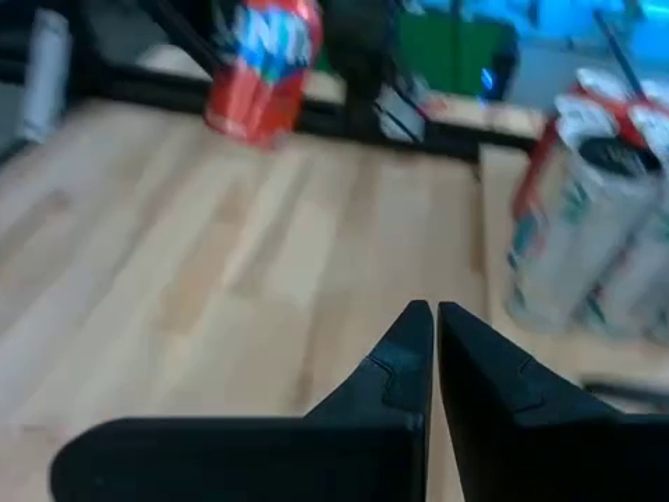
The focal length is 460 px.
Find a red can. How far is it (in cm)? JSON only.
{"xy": [255, 99], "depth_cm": 34.0}
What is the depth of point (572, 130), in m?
0.344
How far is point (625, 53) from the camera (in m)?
3.459
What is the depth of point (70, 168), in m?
0.504
